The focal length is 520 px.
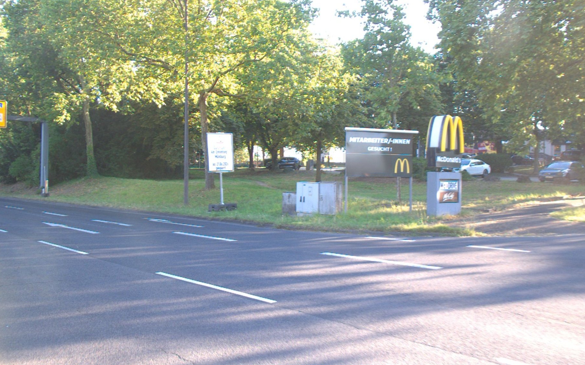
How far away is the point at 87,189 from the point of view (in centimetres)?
3810

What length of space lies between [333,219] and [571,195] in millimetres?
14431

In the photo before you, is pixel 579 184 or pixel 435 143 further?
pixel 579 184

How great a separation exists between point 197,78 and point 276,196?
8.73 m

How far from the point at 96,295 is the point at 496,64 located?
78.1ft

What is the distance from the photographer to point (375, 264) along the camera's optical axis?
951 cm

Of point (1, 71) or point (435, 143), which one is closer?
point (435, 143)

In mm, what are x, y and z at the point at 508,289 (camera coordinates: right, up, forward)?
(3011, -1427, 7251)

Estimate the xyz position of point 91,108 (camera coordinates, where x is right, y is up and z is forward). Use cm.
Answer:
(-1639, 575, 4232)

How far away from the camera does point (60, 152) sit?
45.4 metres

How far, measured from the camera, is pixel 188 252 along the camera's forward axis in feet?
37.9

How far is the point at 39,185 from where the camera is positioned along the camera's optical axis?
44136 mm

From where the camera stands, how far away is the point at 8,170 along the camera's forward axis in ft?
175

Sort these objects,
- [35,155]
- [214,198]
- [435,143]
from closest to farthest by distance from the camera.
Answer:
[435,143]
[214,198]
[35,155]

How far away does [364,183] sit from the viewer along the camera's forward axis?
3793cm

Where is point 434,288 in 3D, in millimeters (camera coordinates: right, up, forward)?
(2018, -1444, 7406)

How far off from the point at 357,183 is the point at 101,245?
92.2 ft

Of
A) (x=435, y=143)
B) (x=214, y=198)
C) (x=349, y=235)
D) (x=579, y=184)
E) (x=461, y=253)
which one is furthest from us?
(x=579, y=184)

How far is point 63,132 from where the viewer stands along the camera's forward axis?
4756 centimetres

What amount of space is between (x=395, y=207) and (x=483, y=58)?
42.8ft

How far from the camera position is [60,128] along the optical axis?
47232mm

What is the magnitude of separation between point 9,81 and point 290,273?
51.2 m

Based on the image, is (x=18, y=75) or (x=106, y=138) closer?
(x=106, y=138)
